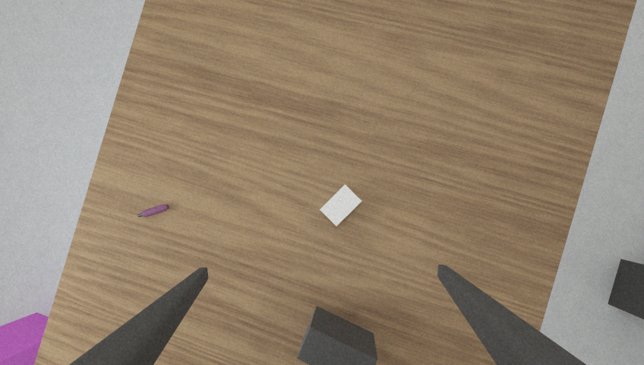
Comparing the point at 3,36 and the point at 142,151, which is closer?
the point at 142,151

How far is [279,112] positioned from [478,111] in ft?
0.981

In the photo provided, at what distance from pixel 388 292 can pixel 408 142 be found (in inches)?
8.82

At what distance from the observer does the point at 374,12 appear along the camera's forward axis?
0.442 metres

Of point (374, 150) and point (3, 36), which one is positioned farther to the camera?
point (3, 36)

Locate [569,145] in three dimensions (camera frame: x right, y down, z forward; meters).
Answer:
(0.350, -0.052, 0.408)

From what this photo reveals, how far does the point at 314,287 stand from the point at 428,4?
46.1 centimetres

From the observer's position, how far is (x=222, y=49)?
46.5 centimetres

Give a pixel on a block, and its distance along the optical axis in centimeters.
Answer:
(340, 204), 41.4 centimeters

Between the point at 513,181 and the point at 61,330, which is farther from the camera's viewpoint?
the point at 61,330

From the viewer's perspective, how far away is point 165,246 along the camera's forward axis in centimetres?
46.2

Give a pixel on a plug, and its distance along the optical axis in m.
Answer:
(153, 211), 0.454 m

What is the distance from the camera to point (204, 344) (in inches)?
17.72

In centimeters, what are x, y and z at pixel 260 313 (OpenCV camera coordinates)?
(-9.4, 20.2, 44.3)

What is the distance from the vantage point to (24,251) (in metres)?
1.405

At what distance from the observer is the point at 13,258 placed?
4.625 feet

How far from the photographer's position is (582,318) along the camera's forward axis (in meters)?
1.147

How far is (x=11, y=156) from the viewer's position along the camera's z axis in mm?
1431

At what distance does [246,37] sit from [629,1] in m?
0.560
